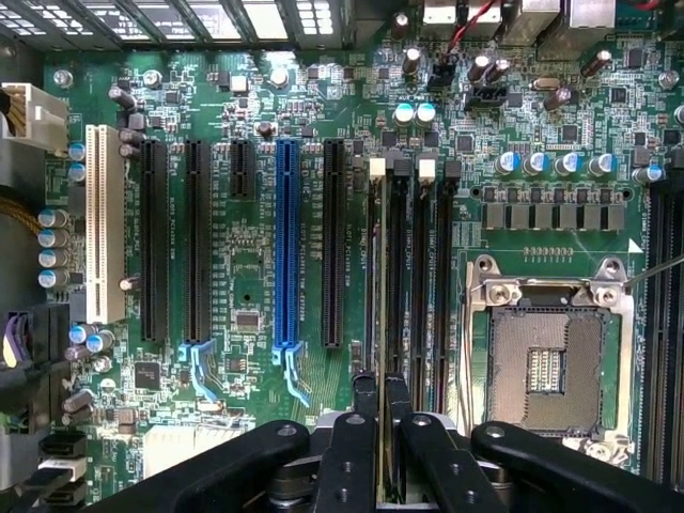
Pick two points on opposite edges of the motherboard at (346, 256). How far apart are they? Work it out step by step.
Actual span: about 26.7 cm
Edges: (50, 272), (647, 240)
Span in pixels = sqrt((647 - 50)^2 + (272 - 240)^2) = 598 px
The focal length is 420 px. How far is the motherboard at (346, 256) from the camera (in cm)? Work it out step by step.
Depth = focal length * actual span / span in pixels = 420 * 26.7 / 598 = 18.8 cm
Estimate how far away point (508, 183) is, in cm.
18.5
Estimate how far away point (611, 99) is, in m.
0.182
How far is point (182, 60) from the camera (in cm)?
19.0
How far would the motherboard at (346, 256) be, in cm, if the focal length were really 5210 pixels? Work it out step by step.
Depth = focal length * actual span / span in pixels = 5210 * 26.7 / 598 = 232.6 cm
